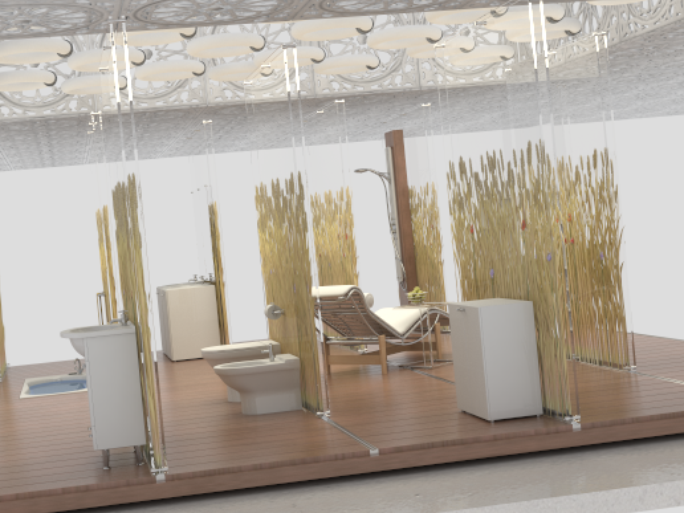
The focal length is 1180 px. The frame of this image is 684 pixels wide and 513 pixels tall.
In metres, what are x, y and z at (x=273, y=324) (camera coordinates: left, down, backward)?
(0.56, 0.55, -9.55)

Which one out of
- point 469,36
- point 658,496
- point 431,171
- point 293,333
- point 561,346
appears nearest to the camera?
point 658,496

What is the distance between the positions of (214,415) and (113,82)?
9.78 ft

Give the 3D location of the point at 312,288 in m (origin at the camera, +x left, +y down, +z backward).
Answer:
(0.21, 0.22, -8.28)

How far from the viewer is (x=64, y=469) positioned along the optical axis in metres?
7.00

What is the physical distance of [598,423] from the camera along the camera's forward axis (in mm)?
7210

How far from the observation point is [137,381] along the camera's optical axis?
6921mm

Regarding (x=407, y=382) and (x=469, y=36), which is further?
(x=407, y=382)

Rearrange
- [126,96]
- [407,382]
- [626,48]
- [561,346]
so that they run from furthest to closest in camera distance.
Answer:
[626,48]
[407,382]
[561,346]
[126,96]

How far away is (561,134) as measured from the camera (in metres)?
9.87

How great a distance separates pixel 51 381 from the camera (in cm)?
1231

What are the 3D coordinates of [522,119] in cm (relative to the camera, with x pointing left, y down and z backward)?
(-111, -85, -739)

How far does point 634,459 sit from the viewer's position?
22.5 feet

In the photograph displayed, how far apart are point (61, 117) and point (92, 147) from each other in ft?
4.18

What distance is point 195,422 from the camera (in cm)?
845

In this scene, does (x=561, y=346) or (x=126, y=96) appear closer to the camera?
(x=126, y=96)

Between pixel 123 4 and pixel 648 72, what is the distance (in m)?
8.70

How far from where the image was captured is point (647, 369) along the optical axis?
30.4ft

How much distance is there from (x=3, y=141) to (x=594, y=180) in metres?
8.14

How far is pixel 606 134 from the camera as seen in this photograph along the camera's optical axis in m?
9.25

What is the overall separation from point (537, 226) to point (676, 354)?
3.22 meters

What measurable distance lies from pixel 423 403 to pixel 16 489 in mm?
3107
